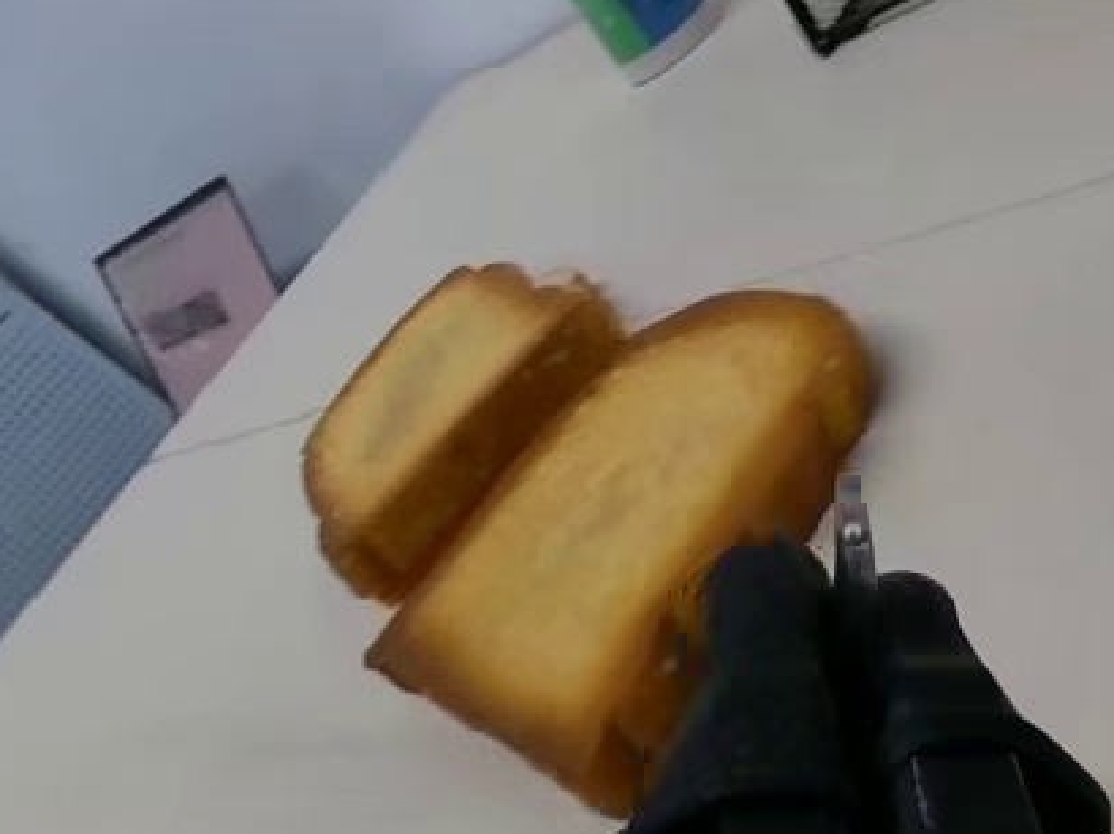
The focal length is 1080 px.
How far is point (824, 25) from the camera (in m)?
0.44
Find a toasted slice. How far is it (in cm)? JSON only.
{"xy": [493, 354], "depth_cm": 33.7}
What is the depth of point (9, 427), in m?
1.32
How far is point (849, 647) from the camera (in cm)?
8.1
